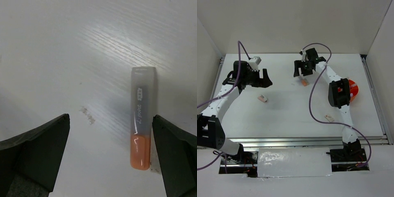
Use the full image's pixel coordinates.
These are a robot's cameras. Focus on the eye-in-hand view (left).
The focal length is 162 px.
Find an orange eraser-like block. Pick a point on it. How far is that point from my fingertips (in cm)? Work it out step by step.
Where the fingertips would meet: at (110, 118), depth ≈ 14.9 cm
Orange eraser-like block: at (141, 127), depth ≈ 17.7 cm
Forward = object depth − fingertip depth = 17.7 − 14.9 = 2.8 cm
Right of the fingertips ≈ 3.3 cm
Down from the fingertips ≈ 1.4 cm
Total distance = √(forward² + right² + down²) = √(2.8² + 3.3² + 1.4²) = 4.5 cm
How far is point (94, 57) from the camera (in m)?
0.19
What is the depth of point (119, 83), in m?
0.18
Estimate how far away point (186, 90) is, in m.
0.16
